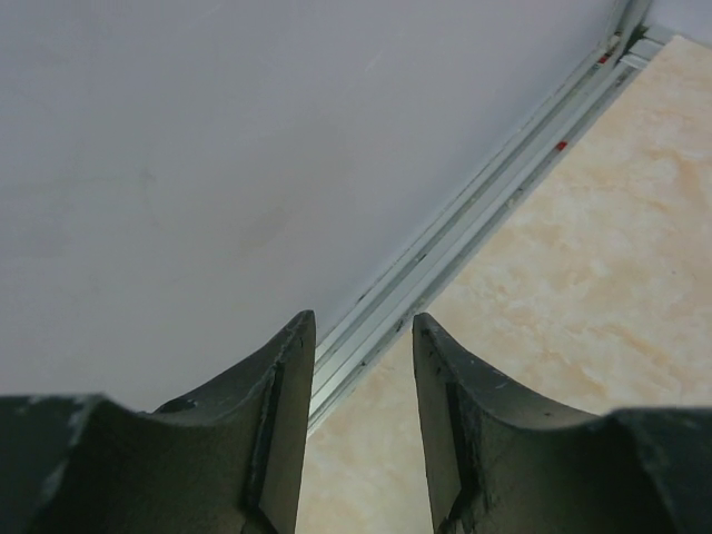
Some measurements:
distance camera to point column 223, row 286	282 millimetres
line length point column 11, row 204 to point column 663, row 278	435 millimetres
point column 682, row 214 z distance from camera	382 millimetres
point column 384, row 164 distance from viewpoint	333 millimetres
